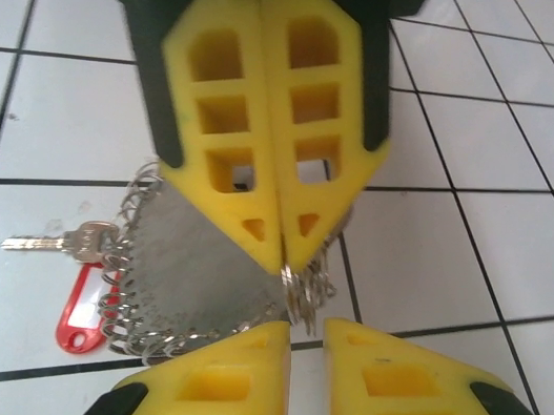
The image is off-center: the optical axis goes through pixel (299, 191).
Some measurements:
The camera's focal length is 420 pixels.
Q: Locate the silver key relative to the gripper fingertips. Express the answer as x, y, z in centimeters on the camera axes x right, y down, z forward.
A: (-11.5, -0.7, 12.2)
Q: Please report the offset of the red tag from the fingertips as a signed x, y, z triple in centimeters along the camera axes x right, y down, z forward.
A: (-10.7, 3.1, 10.3)
